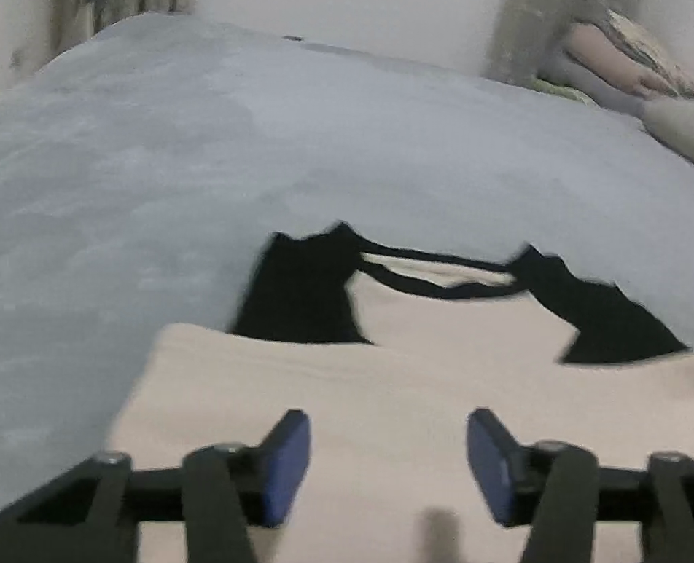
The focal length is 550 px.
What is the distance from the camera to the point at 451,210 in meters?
0.503

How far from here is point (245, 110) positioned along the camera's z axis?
681 mm

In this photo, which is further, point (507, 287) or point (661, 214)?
point (661, 214)

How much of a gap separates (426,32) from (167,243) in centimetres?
239.6

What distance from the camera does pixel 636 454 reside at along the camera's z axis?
0.789 ft

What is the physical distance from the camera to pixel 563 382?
29.3 cm

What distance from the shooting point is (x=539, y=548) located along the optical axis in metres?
0.067

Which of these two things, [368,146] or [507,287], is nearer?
[507,287]

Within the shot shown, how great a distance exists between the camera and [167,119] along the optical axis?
1.928 feet

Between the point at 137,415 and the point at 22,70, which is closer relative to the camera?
the point at 137,415

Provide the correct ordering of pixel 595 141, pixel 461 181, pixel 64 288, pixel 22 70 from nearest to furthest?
pixel 64 288, pixel 461 181, pixel 595 141, pixel 22 70

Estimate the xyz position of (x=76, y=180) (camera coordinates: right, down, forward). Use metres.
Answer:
(-0.224, -0.084, 0.406)

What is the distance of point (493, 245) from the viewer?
0.453m

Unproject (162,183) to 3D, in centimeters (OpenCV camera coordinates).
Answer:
(-15.5, -8.3, 43.5)

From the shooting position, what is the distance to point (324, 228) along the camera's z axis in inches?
16.34

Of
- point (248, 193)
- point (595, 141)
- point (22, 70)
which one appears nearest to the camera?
point (248, 193)

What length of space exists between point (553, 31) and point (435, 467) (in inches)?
103.13

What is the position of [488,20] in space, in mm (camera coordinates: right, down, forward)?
(667, -1289, 2383)

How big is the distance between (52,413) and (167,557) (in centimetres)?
9.6

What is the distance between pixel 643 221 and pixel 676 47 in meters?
2.146

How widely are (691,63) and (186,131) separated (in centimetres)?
239.3

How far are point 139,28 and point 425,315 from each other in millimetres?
1124

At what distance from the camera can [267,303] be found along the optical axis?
0.985ft
